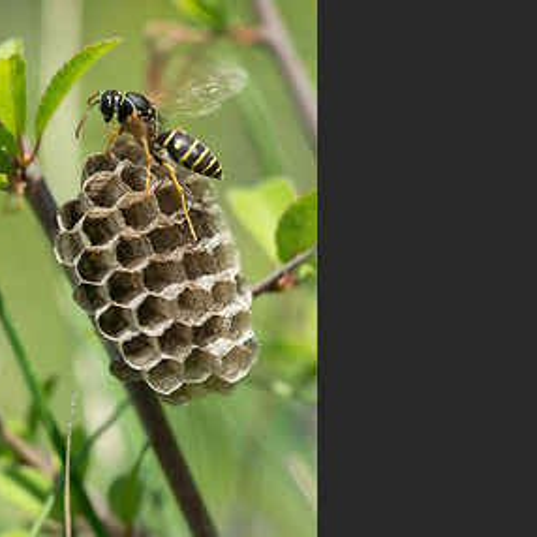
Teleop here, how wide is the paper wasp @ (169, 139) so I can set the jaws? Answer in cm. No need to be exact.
That'd be about 2 centimeters.
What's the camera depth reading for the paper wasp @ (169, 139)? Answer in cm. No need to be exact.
Maybe 19 centimeters.
